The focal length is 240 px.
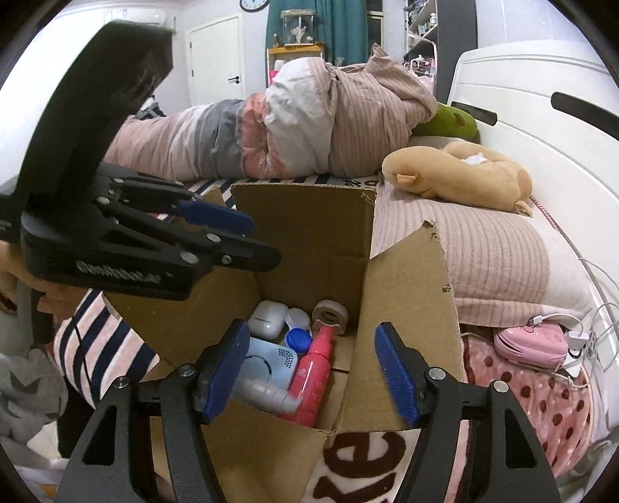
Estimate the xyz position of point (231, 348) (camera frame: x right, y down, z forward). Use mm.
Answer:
(-32, 35, 92)

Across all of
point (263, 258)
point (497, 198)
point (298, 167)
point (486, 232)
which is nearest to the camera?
point (263, 258)

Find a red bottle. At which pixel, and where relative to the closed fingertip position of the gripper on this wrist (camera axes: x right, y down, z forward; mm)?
(313, 372), offset (3, 66, 82)

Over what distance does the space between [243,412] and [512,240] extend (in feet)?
1.191

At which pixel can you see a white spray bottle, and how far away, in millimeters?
(267, 395), 184 millimeters

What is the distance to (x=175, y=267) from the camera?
0.075 metres

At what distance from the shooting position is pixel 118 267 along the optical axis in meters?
0.062

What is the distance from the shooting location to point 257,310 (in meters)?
0.287

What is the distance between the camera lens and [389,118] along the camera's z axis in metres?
0.468

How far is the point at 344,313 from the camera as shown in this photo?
0.848 ft

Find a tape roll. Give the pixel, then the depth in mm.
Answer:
(331,313), 263 mm

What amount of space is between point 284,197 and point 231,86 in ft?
10.910

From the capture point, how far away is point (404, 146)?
52.1 cm

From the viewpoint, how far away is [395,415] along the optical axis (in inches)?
3.43

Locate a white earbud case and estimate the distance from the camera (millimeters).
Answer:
[268, 315], 276 millimeters

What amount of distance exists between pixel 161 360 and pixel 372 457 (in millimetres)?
202

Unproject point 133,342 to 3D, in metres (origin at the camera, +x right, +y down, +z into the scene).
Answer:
(-0.252, 0.111, 0.258)

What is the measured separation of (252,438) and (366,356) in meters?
0.086

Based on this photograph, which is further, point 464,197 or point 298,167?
point 298,167

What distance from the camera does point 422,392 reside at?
0.220 feet

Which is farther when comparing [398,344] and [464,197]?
[464,197]

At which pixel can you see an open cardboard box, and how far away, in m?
[317, 232], 0.211 m
